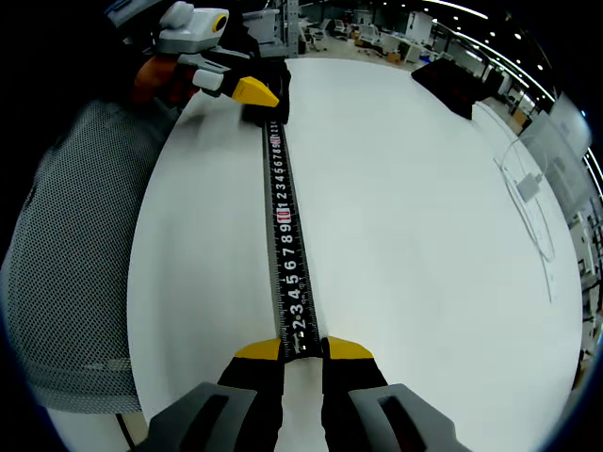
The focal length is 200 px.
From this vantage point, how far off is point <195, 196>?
It's 17.1 centimetres away.
